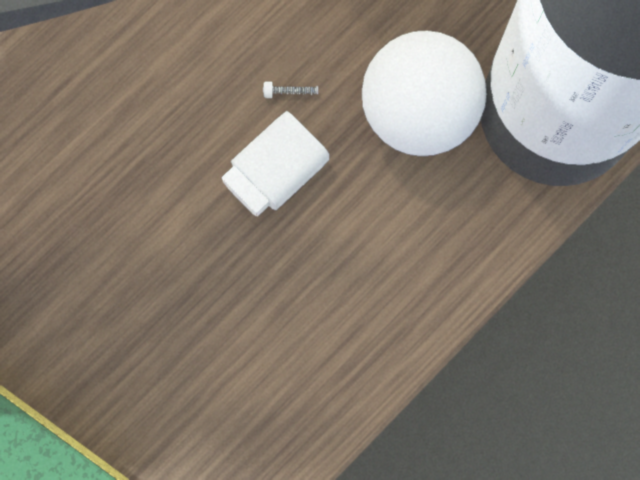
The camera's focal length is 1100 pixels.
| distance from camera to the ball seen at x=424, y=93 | 477 mm |
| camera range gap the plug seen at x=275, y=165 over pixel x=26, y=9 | 190 mm |
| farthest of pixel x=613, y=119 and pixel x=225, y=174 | pixel x=225, y=174 |
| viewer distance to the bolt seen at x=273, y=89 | 531 mm |
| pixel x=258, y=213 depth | 513 mm |
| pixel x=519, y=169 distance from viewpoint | 519 mm |
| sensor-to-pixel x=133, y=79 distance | 538 mm |
